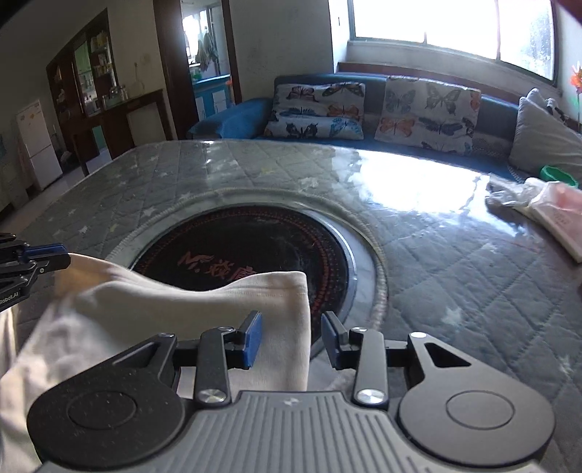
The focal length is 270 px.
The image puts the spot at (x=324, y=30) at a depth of one hundred forty centimetres.
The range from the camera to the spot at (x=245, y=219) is thirty-one centimetres.
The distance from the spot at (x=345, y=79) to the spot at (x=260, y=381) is one hundred eighty-three centimetres.
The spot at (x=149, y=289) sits eighteen centimetres from the camera.
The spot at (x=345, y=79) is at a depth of one hundred forty-eight centimetres.
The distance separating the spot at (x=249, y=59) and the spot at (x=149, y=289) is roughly two hundred seventeen centimetres.
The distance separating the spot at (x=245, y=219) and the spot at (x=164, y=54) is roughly two hundred sixty-six centimetres.
